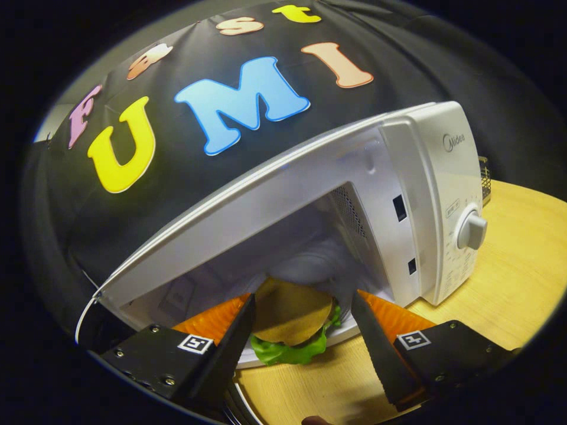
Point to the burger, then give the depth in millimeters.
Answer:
[289,316], 170 millimeters

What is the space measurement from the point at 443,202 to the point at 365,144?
0.070 m

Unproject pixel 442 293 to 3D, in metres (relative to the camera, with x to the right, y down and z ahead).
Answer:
(0.171, 0.101, 0.140)

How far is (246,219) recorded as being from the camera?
0.364 ft

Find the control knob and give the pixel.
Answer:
[472, 230]

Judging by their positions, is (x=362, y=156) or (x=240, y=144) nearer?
(x=362, y=156)

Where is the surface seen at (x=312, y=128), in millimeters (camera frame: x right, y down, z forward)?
(78, -285, 515)

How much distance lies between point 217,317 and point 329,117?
600 mm

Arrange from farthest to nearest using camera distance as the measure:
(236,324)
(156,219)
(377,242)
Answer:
(156,219), (377,242), (236,324)

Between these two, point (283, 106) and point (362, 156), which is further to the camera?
point (283, 106)

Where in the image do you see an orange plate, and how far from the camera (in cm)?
(209,323), 9.1 cm

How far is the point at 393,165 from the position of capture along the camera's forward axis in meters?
0.111

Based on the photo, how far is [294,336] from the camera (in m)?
0.151

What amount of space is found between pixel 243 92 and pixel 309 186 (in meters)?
0.540

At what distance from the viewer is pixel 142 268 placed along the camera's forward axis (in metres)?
0.110

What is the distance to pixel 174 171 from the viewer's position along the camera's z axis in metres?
0.503

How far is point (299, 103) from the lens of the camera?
48.6cm

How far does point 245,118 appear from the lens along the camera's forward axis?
0.487 m

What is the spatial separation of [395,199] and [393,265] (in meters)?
0.071

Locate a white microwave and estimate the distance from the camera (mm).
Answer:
[428, 195], 103 mm

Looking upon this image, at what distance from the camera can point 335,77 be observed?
46.0 centimetres
